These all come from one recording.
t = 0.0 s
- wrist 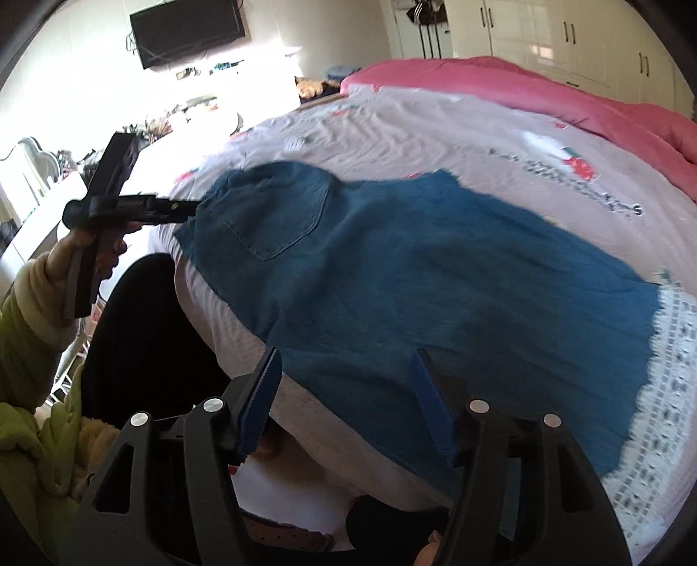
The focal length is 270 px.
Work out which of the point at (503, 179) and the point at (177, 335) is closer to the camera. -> The point at (503, 179)
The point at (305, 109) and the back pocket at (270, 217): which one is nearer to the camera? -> The back pocket at (270, 217)
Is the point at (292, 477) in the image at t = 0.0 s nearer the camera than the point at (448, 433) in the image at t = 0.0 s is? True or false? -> False
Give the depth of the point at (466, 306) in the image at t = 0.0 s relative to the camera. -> 14.5 cm
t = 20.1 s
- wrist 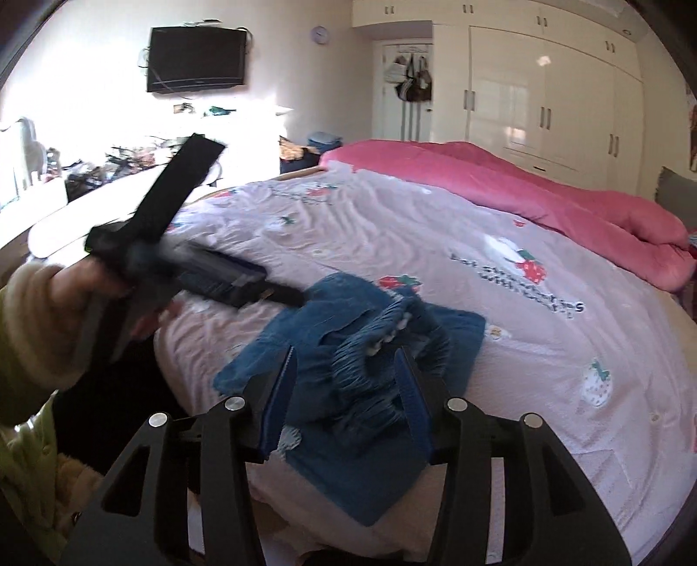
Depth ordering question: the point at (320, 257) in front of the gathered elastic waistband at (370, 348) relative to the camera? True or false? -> False
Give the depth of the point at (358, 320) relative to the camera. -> 24.0 cm
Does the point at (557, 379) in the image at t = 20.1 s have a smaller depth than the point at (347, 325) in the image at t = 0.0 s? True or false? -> False
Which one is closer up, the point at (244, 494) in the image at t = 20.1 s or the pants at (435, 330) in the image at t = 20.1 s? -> The point at (244, 494) in the image at t = 20.1 s
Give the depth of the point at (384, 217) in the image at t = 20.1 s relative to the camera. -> 58.1 cm
